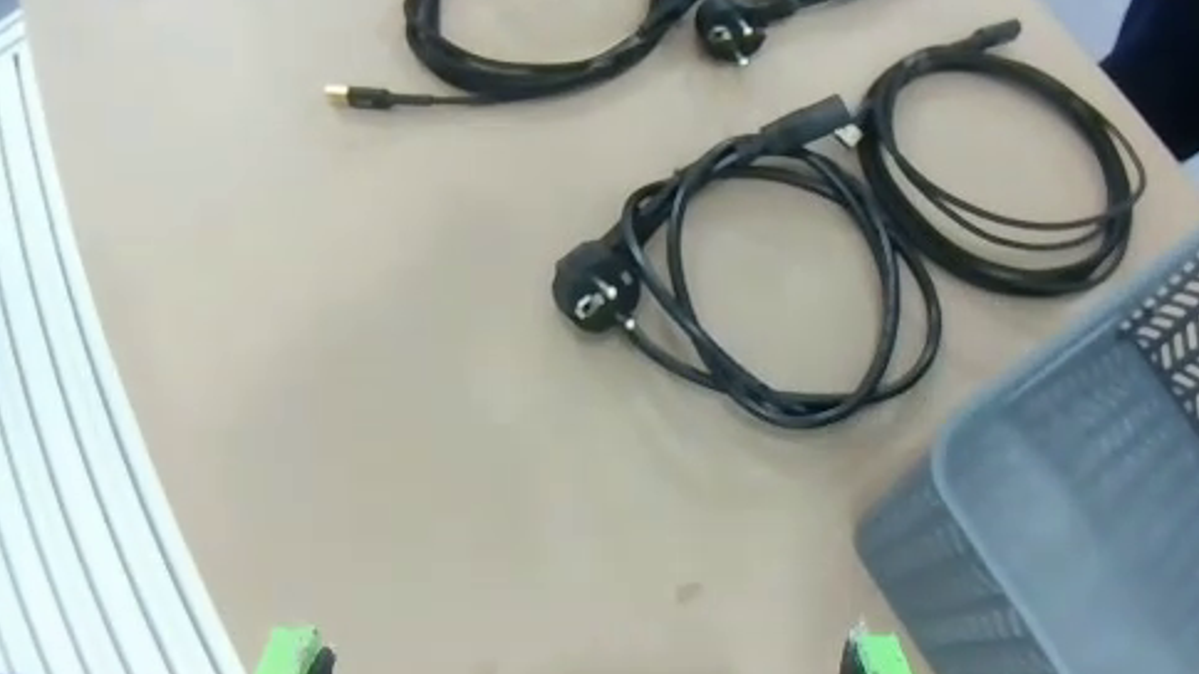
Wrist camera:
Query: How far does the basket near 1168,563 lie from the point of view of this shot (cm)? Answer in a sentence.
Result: In this image, the depth of the basket near 1168,563 is roughly 41.1 cm.
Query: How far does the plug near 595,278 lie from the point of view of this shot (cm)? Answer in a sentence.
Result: In this image, the depth of the plug near 595,278 is roughly 39.4 cm.
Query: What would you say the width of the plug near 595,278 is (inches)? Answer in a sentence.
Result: The real width of the plug near 595,278 is roughly 1.4 in.
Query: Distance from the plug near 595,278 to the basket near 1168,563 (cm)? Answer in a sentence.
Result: The basket near 1168,563 and the plug near 595,278 are 32.1 cm apart.
